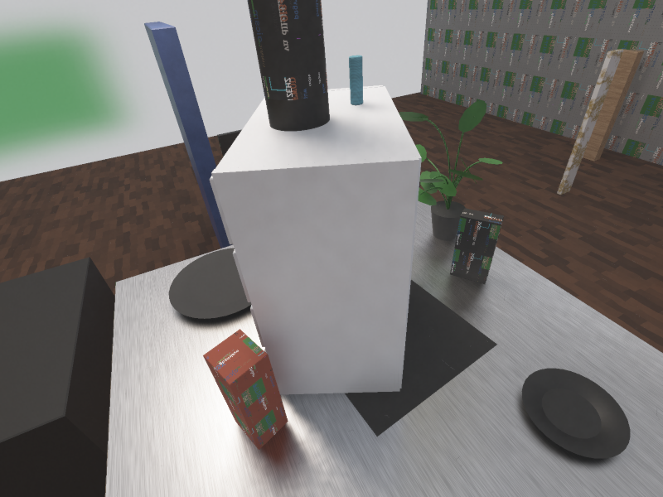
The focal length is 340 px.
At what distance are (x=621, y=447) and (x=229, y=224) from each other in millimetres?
650

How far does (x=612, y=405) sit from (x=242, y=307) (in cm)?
71.5

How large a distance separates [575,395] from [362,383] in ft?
1.197

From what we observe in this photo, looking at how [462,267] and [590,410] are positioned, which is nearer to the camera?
[590,410]

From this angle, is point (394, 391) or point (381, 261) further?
point (394, 391)

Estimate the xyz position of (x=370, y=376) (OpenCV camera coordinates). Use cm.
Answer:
(6.7, 22.2, 59.2)

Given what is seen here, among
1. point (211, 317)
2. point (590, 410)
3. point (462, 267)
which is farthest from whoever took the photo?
point (462, 267)

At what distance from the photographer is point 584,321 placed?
0.711 meters

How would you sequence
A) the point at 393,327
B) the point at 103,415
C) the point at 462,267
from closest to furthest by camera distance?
the point at 393,327, the point at 462,267, the point at 103,415

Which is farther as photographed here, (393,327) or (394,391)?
(394,391)

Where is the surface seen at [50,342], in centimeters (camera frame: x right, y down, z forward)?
(-100.5, 33.7, 122.1)

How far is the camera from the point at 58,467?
3.566 feet

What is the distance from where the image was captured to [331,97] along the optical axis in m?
0.597

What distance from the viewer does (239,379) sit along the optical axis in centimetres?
45.3

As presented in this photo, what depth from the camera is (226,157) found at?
1.317 feet

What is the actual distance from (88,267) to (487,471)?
1.744m

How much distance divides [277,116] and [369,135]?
0.424 feet

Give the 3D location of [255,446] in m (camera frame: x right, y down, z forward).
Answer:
(-0.125, 0.325, 0.560)

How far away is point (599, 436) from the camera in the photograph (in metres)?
0.530

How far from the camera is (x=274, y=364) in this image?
575 mm

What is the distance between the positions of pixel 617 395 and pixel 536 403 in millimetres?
146

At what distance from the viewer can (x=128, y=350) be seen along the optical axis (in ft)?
2.426

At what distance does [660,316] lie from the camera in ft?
5.799
